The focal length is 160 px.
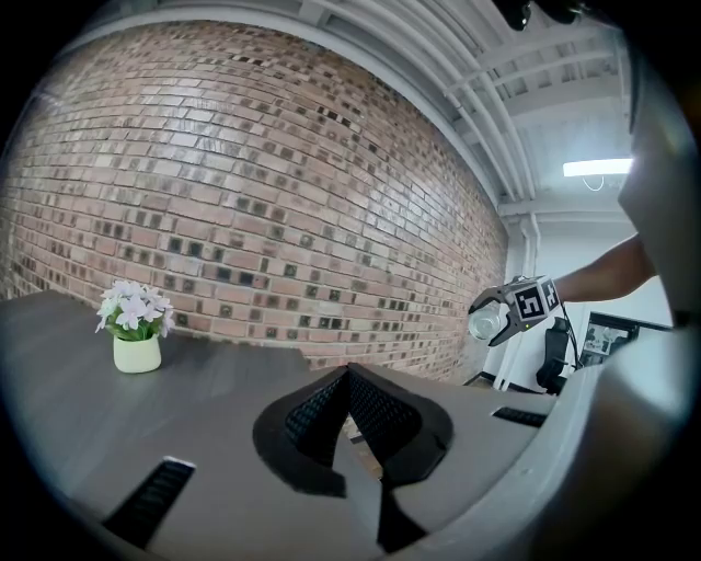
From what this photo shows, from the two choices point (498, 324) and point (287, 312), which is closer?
point (498, 324)

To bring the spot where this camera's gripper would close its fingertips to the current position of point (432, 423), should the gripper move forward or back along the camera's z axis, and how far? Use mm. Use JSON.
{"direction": "back", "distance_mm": 65}

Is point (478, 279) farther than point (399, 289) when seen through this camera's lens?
Yes

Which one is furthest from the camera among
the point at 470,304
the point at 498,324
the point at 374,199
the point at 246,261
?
the point at 470,304

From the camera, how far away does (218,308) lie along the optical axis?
0.454 meters

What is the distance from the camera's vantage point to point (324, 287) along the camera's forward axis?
0.630m

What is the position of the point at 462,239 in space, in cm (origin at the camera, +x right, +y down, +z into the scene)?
(88.7, -31.1, 113.5)

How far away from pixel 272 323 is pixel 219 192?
480 millimetres

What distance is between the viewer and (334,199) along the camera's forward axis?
60.8 cm

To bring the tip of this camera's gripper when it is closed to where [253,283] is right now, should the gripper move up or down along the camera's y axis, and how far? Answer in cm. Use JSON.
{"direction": "up", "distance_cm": 3.9}

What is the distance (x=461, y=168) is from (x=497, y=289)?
1416mm

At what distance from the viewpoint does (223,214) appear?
1.418 ft

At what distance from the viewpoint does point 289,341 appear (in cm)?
58.3

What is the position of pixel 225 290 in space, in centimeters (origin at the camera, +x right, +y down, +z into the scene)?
(-40.4, 3.9, 46.1)

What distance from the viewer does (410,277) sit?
859mm

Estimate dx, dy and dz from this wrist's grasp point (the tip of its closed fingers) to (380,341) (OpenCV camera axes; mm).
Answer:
(149, 266, 696)

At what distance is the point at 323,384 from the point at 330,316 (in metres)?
0.588

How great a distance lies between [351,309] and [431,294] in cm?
57.6

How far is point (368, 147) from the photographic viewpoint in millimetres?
652

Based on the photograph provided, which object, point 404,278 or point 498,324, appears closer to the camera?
point 498,324

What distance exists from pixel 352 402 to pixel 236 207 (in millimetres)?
599

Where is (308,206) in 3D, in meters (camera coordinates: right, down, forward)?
(-0.151, -0.264, 0.564)

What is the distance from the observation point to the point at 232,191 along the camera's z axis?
43.4 centimetres

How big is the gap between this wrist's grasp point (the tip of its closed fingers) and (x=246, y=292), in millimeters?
521

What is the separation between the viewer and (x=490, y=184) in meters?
1.479

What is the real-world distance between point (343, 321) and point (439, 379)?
122.2 centimetres

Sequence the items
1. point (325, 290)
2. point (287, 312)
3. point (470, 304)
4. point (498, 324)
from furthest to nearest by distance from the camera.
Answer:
point (470, 304), point (325, 290), point (287, 312), point (498, 324)
